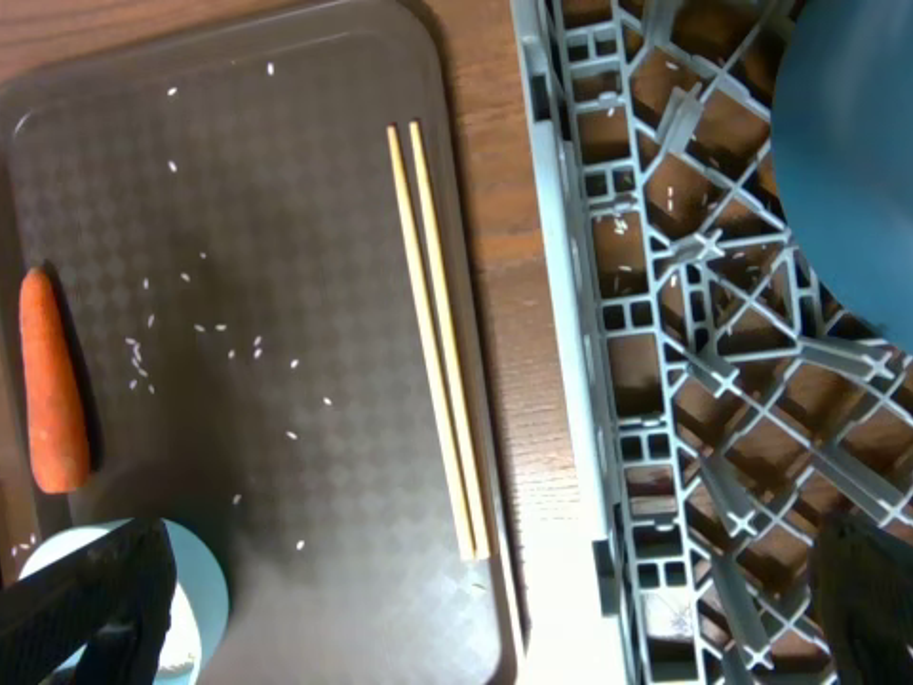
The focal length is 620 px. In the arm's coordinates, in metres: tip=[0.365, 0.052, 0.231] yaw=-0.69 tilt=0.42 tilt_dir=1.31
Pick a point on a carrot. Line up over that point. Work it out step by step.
Carrot: pixel (59, 457)
Where the gripper would land: (563, 414)
Error right in the image: about -0.303 m
Error up in the image: about -0.051 m
Image right, in the arm's axes = (cos(yaw), sin(yaw)) = (cos(-0.69), sin(-0.69)) = (0.771, -0.637)
Image up, in the arm's axes = (-sin(yaw), cos(yaw)) = (0.637, 0.771)
Move = error right * image right + error up * image up = -0.303 * (0.771, -0.637) + (-0.051) * (0.637, 0.771) = (-0.266, 0.154) m
Target = tip + move = (0.365, 0.052) + (-0.266, 0.154) = (0.099, 0.206) m
Length of the move = sqrt((-0.266)^2 + 0.154^2) = 0.307 m
Already lined up (within 0.02 m)? 0.307 >= 0.02, so no
